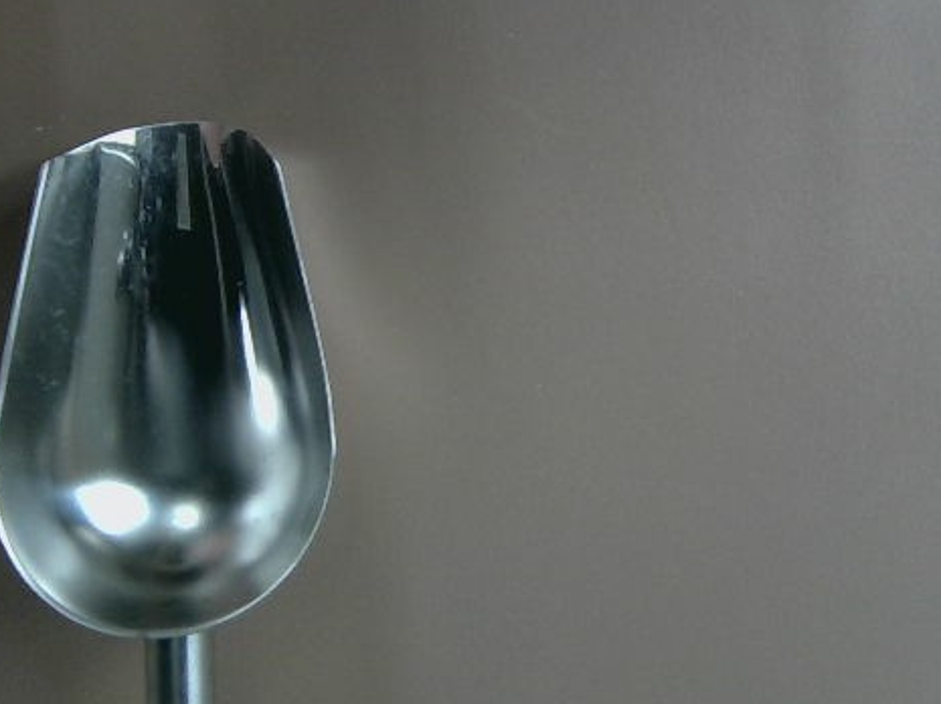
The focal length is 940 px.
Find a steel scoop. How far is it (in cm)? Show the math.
Location: (160, 460)
Edges: (136, 634), (207, 123)
Size in pixels = sqrt((207 - 136)^2 + (634 - 123)^2) = 516 px
True size ≈ 14.5 cm
Depth = focal length * true size / size in pixels = 940 * 14.5 / 516 = 26.4 cm
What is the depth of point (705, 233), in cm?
30.0
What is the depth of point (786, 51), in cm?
29.6
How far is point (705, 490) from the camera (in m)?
0.309
